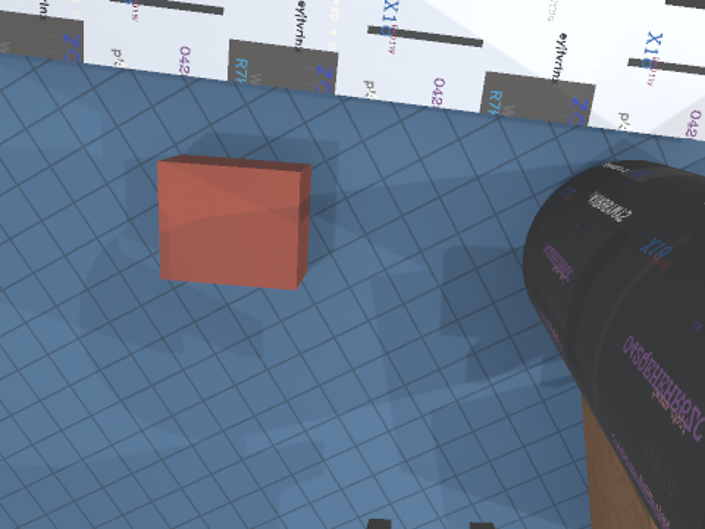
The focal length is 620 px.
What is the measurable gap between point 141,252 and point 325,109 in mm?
66

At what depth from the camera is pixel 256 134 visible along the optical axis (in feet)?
0.553

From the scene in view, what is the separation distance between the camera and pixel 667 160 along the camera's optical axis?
0.525 feet

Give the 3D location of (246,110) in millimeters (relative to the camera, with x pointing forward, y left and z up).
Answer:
(167, 28, 41)

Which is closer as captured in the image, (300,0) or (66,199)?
(300,0)

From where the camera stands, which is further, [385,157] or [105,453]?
[105,453]

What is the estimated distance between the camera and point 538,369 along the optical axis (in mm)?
179

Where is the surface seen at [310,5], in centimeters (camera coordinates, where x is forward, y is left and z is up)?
(15.0, 1.0, 6.2)

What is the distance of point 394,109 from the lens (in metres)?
0.163

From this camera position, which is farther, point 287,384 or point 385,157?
point 287,384

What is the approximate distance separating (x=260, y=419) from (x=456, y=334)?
2.56 inches

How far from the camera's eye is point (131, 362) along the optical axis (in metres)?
0.190

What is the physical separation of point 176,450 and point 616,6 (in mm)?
174

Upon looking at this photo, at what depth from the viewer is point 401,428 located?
188 millimetres

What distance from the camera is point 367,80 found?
0.502ft

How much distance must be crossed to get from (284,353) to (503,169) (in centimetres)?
8.2

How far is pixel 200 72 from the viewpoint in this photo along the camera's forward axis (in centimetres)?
15.7
